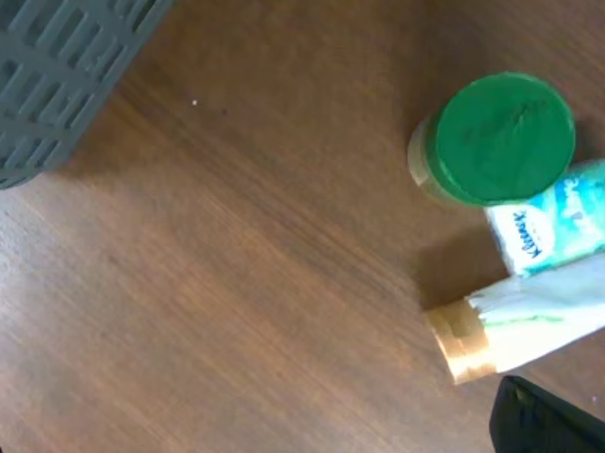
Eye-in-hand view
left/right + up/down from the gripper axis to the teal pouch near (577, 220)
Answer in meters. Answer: The gripper should go 0.194 m right and 0.054 m down.
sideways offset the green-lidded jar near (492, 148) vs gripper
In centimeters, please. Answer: Estimate: 12.2 cm right.
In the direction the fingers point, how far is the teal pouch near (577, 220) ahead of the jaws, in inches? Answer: Looks like 7.8 in.
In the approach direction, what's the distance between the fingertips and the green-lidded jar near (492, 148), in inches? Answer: It's 6.8 in.
